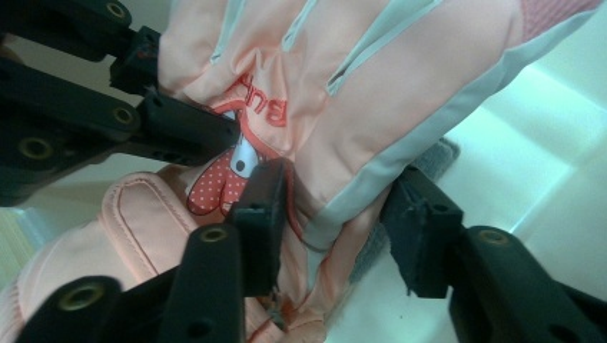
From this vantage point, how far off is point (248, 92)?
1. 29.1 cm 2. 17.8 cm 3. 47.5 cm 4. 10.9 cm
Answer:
4
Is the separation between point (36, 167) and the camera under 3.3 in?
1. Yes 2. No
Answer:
1
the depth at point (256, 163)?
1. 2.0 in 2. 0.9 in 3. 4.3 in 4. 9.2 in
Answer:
3
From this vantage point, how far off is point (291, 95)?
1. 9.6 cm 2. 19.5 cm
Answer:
1
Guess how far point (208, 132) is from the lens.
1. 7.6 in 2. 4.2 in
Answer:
2
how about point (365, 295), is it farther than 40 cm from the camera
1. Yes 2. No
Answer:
2
